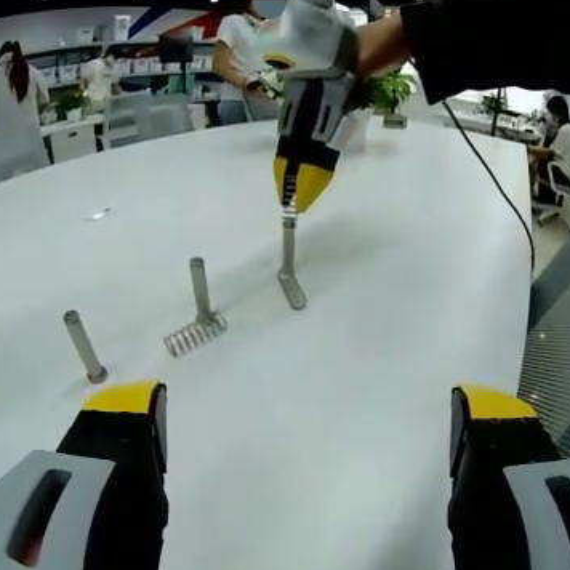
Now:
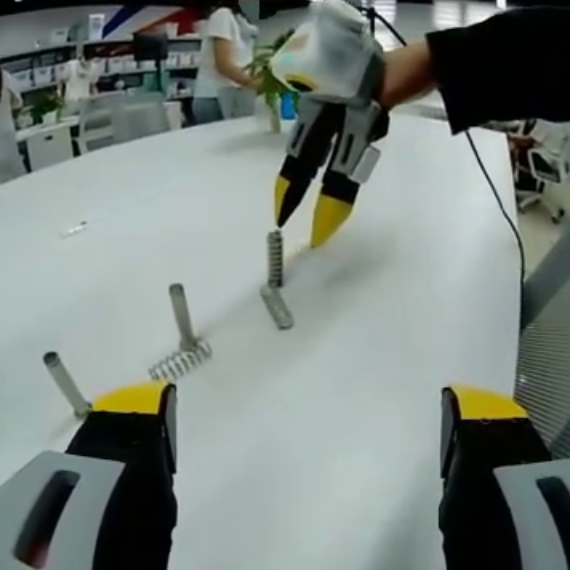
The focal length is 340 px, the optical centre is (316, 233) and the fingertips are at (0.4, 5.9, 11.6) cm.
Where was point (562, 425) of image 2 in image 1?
[568, 423]
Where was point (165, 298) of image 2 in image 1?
[184, 273]
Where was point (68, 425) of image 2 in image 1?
[79, 385]
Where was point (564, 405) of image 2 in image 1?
[569, 400]
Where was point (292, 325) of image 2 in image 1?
[304, 305]
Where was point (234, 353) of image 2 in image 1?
[247, 330]
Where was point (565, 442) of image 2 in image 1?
out of view
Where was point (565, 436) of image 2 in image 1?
out of view
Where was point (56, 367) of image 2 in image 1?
[75, 325]
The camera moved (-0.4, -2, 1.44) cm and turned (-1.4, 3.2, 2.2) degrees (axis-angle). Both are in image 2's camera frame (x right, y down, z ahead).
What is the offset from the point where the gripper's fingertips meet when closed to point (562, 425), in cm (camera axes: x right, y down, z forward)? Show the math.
Match in image 1: (568, 423)
Lens distortion: too large to triangulate
Depth ≈ 16.1 cm
Right of the camera ≈ 17.2 cm
Down from the camera ≈ 13.4 cm
Offset = (right, down, depth) - fingertips = (17.2, 13.4, 16.1) - (0.4, 5.9, 11.6) = (16.8, 7.5, 4.5) cm
Between the fingers? no
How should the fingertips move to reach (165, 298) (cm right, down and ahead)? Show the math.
Match in image 1: (184, 273)
Lens distortion: too large to triangulate
Depth ≈ 30.4 cm
Right of the camera ≈ -14.7 cm
Down from the camera ≈ 6.4 cm
Offset = (right, down, depth) - fingertips = (-14.7, 6.4, 30.4) - (0.4, 5.9, 11.6) = (-15.1, 0.5, 18.8) cm
Between the fingers? no
